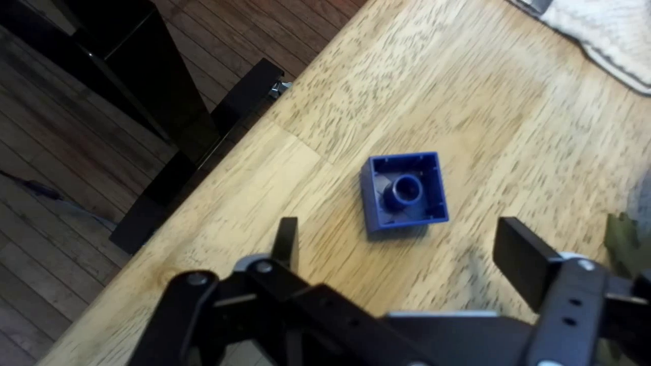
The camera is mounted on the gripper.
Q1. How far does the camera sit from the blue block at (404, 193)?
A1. 16.7 cm

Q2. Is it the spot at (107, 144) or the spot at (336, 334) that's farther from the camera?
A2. the spot at (107, 144)

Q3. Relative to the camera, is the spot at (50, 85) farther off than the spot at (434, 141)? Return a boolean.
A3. true

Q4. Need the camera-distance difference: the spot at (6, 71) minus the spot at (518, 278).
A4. 92.7 cm

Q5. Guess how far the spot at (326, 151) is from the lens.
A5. 18.2 cm

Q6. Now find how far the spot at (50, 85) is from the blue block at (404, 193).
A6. 126.4 cm

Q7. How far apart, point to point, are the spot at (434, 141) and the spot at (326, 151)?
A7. 5.5 cm

